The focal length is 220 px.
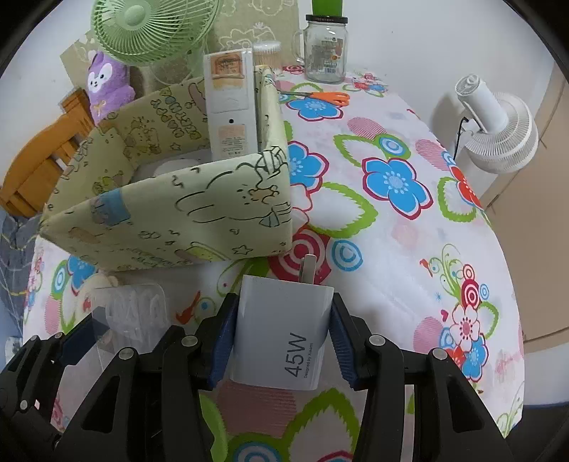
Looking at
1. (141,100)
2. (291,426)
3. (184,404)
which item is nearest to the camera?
(184,404)

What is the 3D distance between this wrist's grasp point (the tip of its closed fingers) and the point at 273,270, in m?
0.04

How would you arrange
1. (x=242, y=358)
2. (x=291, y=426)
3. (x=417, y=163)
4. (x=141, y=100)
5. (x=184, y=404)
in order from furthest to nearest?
(x=417, y=163), (x=141, y=100), (x=291, y=426), (x=242, y=358), (x=184, y=404)

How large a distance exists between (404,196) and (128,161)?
1.023 feet

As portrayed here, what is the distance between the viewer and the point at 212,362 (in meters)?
0.07

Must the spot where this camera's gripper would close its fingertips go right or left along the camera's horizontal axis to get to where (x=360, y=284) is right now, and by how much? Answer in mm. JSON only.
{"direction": "right", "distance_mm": 57}

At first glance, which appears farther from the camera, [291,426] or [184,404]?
[291,426]

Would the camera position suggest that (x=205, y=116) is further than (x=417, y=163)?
No

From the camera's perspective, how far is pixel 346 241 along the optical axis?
173mm

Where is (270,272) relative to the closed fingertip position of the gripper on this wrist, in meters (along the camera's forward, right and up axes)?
(0.037, -0.011, 0.014)

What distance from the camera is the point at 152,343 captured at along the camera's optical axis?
104mm

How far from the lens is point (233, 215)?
11.4 centimetres

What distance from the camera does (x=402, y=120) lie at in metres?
0.26

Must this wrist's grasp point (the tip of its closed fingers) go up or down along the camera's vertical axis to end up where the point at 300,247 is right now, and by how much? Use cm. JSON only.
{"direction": "up", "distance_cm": 3.4}

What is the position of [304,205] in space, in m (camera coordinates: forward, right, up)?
(0.191, 0.019, 0.033)

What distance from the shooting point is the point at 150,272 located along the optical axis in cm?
17.1

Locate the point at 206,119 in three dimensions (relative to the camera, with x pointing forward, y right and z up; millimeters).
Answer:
(191, -79, 128)

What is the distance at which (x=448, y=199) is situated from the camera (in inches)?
7.40

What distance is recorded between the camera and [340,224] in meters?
0.18

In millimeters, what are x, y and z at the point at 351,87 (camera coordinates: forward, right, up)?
(312, 125, 286)

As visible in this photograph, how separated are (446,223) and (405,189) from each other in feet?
0.18

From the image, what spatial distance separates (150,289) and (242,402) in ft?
0.33

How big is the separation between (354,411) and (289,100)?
38.2 cm

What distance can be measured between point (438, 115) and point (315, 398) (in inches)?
31.88

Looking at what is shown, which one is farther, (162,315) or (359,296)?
(359,296)

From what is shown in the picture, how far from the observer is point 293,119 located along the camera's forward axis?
0.844 ft

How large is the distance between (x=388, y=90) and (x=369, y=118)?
157 mm
